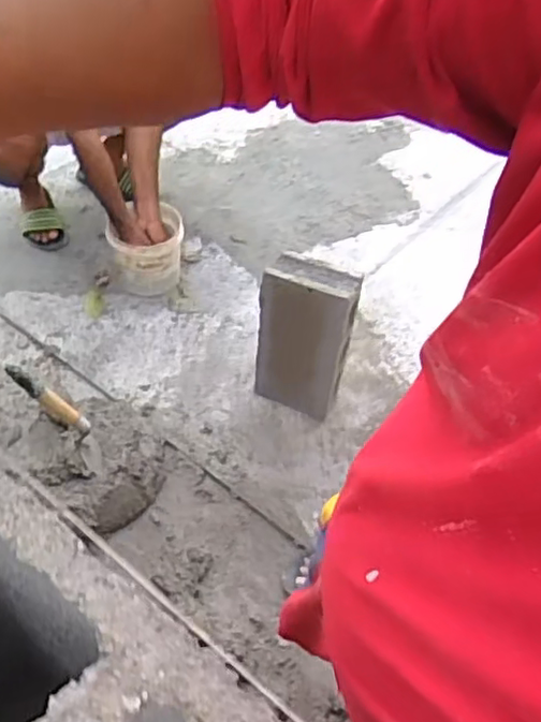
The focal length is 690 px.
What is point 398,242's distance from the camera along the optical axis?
85.56 inches

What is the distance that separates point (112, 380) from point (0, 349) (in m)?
0.322

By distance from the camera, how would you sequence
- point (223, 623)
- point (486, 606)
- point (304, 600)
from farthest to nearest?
point (223, 623)
point (304, 600)
point (486, 606)

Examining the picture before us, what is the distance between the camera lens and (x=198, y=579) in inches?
54.99

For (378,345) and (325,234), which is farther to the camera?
(325,234)

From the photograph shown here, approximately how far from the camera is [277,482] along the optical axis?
1.579 m

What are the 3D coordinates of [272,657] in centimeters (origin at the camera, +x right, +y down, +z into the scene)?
(0.3, 57.0, 130.8)

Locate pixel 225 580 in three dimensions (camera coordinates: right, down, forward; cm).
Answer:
(-9.2, 45.4, 140.6)

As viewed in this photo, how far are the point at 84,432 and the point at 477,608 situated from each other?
4.323 feet

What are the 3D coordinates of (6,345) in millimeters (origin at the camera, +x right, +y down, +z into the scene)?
(-695, -39, 1823)

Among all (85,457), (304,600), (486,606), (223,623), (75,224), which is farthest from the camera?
(75,224)

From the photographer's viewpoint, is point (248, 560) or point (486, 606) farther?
point (248, 560)

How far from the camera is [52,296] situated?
195.2cm

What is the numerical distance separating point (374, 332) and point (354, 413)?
310 mm

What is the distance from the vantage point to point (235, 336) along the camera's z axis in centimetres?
189.2

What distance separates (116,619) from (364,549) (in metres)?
0.174

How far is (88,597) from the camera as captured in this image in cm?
23.0

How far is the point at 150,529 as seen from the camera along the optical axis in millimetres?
1466

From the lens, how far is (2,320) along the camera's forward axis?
186.9 centimetres

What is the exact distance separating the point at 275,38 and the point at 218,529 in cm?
127.1

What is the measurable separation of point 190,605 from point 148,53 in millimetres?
1209

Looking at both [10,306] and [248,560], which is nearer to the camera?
[248,560]

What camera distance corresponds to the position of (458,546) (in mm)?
302
